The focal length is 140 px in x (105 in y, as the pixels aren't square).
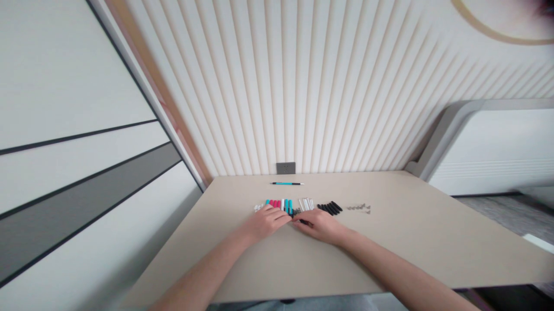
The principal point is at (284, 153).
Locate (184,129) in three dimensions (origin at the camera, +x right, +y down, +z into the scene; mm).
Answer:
(-362, -116, 499)

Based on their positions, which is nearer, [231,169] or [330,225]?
[330,225]

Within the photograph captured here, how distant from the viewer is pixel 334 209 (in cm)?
44.8

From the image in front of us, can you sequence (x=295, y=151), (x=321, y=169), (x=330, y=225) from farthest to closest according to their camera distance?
1. (x=321, y=169)
2. (x=295, y=151)
3. (x=330, y=225)

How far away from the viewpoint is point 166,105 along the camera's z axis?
441 millimetres

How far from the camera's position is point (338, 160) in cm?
63.8

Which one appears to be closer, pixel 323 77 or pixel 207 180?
pixel 323 77

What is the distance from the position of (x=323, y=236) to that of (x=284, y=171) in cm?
37.1

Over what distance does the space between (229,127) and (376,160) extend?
67.9cm

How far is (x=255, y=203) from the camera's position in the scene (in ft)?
1.566

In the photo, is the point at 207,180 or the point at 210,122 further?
the point at 207,180

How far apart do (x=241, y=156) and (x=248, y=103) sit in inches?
10.97

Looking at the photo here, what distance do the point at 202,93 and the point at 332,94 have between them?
0.417 metres

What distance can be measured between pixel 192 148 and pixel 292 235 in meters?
0.538

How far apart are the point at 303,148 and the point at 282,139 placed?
104 millimetres

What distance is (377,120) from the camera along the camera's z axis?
20.65 inches

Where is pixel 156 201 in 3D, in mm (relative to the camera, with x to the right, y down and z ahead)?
(-476, 241, 509)

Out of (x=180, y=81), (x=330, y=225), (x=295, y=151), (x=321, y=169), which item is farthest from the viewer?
(x=321, y=169)

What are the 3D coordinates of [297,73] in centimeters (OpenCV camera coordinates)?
(4.0, -31.5, 40.9)

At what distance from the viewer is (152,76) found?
38.7cm

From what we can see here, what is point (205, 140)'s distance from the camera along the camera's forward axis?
1.747 feet

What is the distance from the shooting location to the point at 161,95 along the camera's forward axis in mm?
418

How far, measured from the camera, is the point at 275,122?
505 mm
